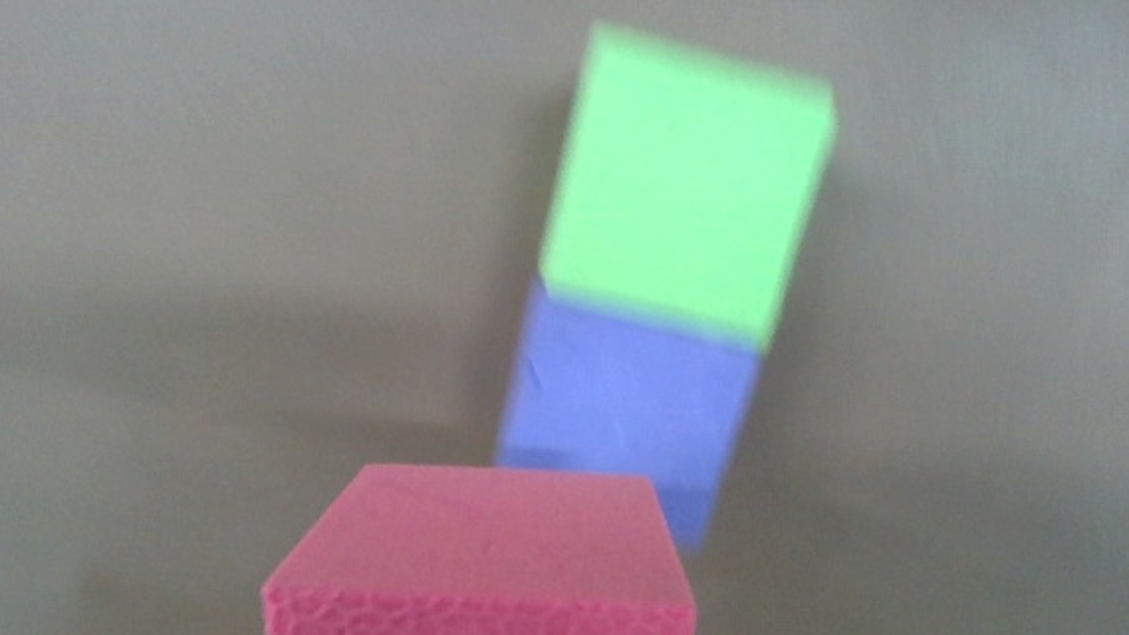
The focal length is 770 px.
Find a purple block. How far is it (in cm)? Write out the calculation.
Location: (614, 397)
Endpoints: (513, 383), (730, 452)
Apparent span = √((730 - 513)² + (452 - 383)²) = 228 px
Real span ≈ 6.2 cm
Depth = focal length × real span / apparent span = 770 × 6.2 / 228 = 20.9 cm
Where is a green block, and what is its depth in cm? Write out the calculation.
Location: (693, 149)
Endpoints: (563, 156), (805, 220)
Apparent span = √((805 - 563)² + (220 - 156)²) = 250 px
Real span ≈ 6.3 cm
Depth = focal length × real span / apparent span = 770 × 6.3 / 250 = 19.4 cm
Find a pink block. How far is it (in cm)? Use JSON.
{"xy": [483, 628], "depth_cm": 10.2}
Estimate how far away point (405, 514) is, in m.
0.13
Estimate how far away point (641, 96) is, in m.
0.19
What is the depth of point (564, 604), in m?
0.10
